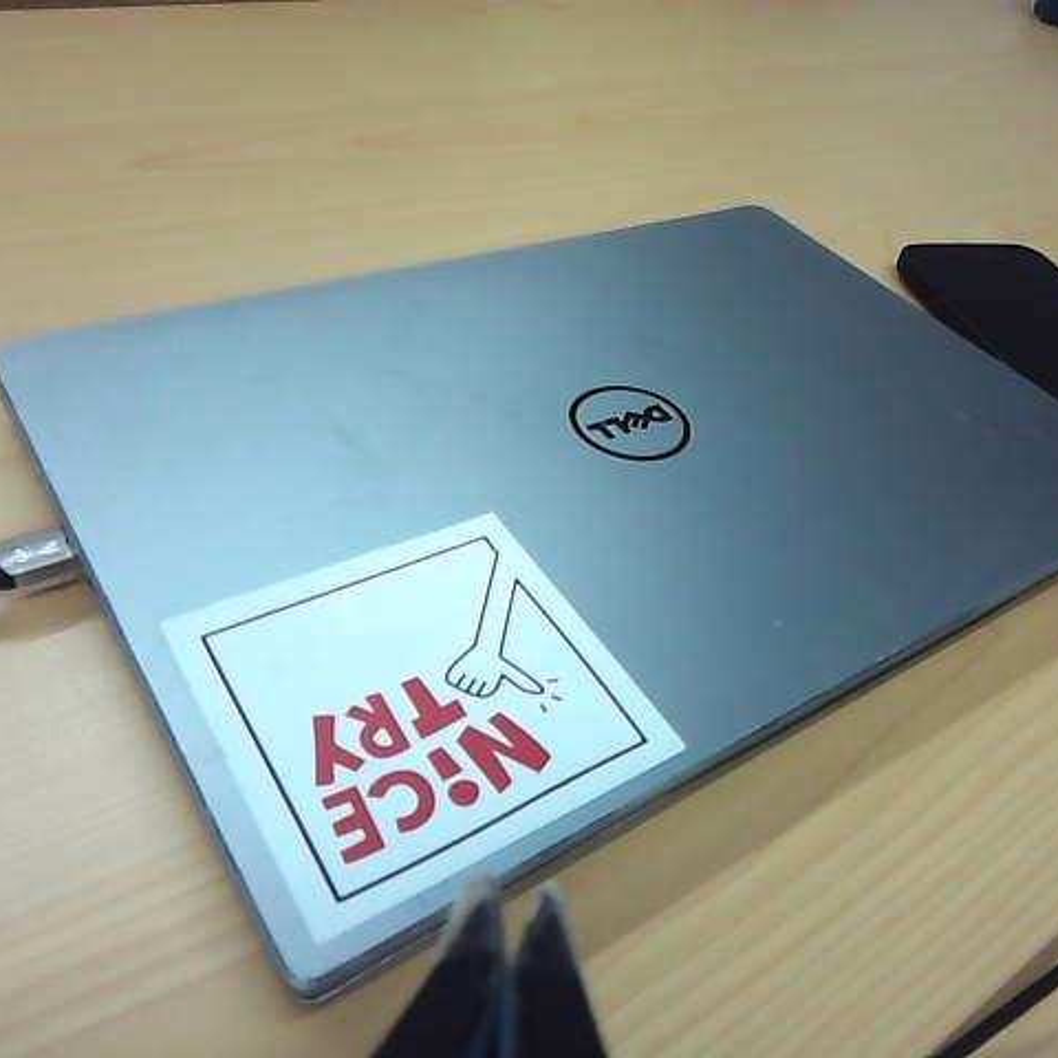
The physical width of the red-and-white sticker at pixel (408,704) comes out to nine centimetres.
